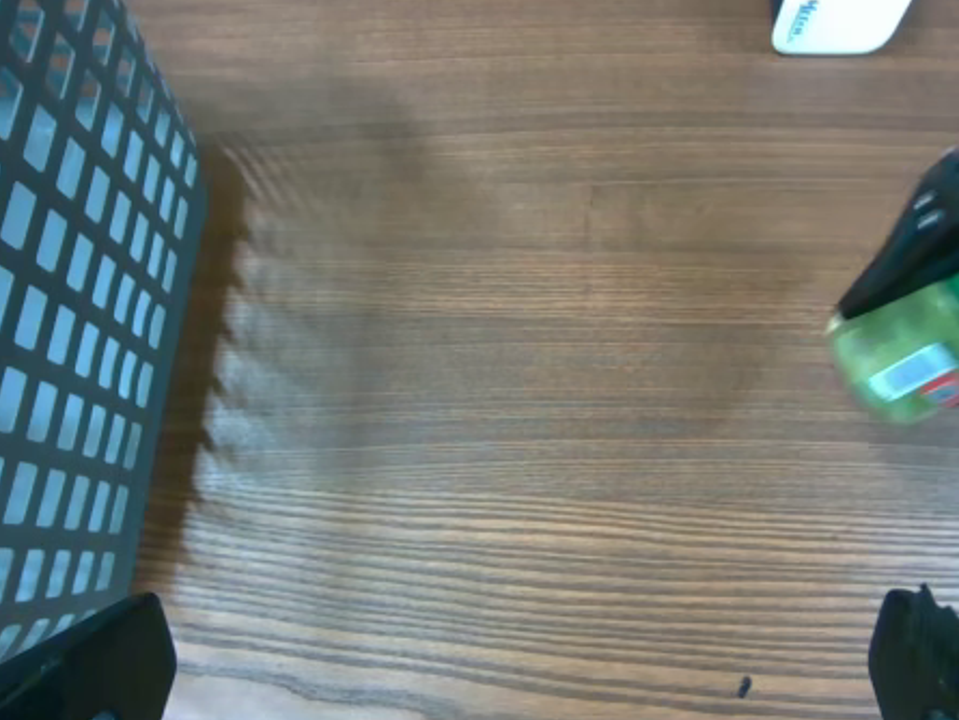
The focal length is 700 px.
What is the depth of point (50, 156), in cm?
29.9
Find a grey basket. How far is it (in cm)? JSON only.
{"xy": [22, 201], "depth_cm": 28.4}
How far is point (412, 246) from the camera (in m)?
0.485
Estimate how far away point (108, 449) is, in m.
0.370
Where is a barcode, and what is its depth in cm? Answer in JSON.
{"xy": [927, 363], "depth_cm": 31.3}
